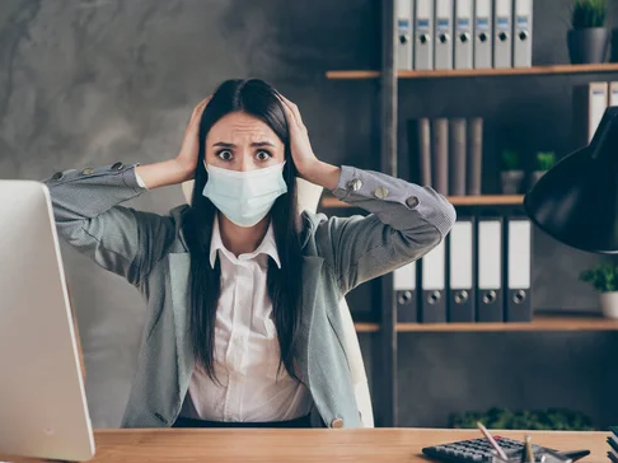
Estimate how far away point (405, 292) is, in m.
2.953
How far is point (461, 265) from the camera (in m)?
2.920
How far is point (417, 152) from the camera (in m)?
2.941
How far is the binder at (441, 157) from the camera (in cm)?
293.8
